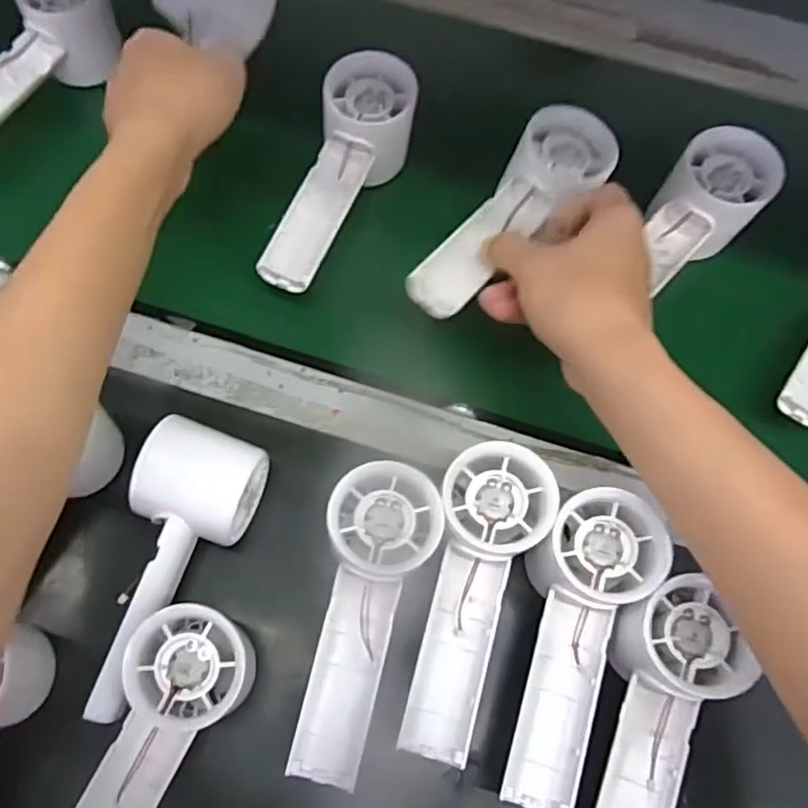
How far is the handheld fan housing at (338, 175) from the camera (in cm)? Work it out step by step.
Edges: (384, 51), (296, 295)
Actual size ≈ 16.7 cm
Apparent size = √((384 − 296)² + (295 − 51)²) = 259 px
Focal length ≈ 640 px
Depth = focal length × actual size ÷ apparent size = 640 × 16.7 ÷ 259 = 41.3 cm
